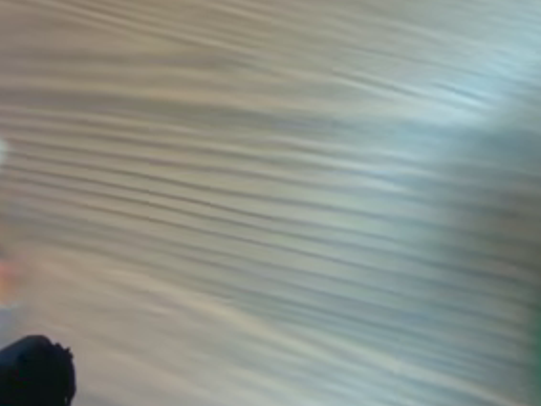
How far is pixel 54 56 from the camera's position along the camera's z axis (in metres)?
0.362

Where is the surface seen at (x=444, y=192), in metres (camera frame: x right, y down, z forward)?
(0.080, -0.005, 0.279)

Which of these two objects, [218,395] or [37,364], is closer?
[37,364]

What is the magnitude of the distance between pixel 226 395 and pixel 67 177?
0.146 m

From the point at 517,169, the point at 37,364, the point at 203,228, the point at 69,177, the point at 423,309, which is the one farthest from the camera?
the point at 69,177

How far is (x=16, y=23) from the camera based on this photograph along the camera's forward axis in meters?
0.371

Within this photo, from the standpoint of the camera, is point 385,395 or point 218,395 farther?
point 218,395

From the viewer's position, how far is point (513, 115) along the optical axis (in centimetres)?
26.2

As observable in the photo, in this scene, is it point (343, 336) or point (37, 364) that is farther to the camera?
point (343, 336)

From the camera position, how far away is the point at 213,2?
31.8 centimetres

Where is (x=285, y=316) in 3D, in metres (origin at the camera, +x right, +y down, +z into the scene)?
(0.009, 0.056, 0.321)

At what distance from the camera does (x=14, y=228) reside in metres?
0.387

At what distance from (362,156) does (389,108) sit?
0.026m

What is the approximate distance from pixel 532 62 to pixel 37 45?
0.268 metres

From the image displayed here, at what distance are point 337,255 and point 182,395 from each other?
0.385ft

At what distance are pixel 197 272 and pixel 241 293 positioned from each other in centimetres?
2.7

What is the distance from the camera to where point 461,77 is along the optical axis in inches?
10.62

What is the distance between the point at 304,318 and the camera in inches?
12.47

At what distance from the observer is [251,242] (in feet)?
1.063

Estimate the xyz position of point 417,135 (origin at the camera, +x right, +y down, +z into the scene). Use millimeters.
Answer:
(69, -31, 281)

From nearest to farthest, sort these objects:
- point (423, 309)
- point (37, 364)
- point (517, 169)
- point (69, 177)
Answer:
1. point (37, 364)
2. point (517, 169)
3. point (423, 309)
4. point (69, 177)

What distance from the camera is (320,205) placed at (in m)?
0.306
